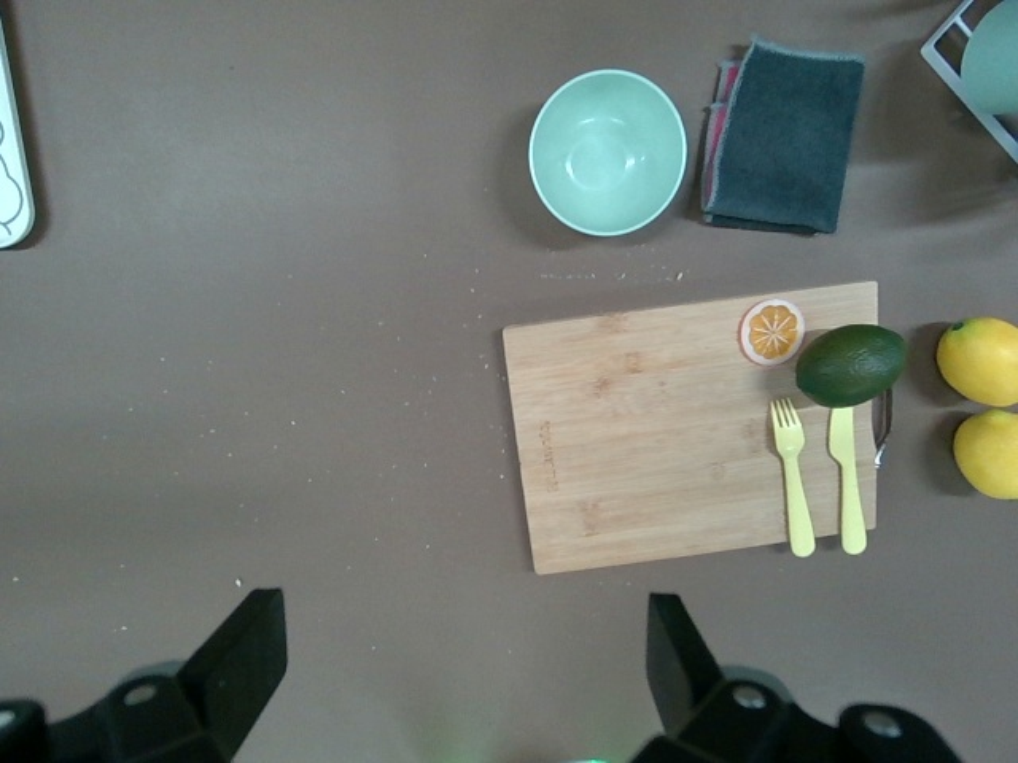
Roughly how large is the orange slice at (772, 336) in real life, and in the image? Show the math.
Real size ≈ 5.7 cm
Edges: (772, 299), (772, 364)
Size in the image = 364 - 299 = 65 px
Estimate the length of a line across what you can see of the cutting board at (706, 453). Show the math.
Real size ≈ 23.6 cm
Edges: (689, 304), (718, 550)
Size in the image = √((718 - 689)² + (550 - 304)²) = 248 px
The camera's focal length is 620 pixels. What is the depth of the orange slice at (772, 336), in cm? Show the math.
Depth = focal length × real size / size in the image = 620 × 5.7 / 65 = 54.4 cm
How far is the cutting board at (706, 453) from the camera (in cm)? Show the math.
Depth = focal length × real size / size in the image = 620 × 23.6 / 248 = 59.0 cm
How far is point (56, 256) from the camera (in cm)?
52.4
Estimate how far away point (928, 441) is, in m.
0.576
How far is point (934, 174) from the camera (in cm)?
52.3
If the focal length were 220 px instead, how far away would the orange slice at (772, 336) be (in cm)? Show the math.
Depth = focal length × real size / size in the image = 220 × 5.7 / 65 = 19.3 cm
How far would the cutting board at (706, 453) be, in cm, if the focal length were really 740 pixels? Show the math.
Depth = focal length × real size / size in the image = 740 × 23.6 / 248 = 70.4 cm
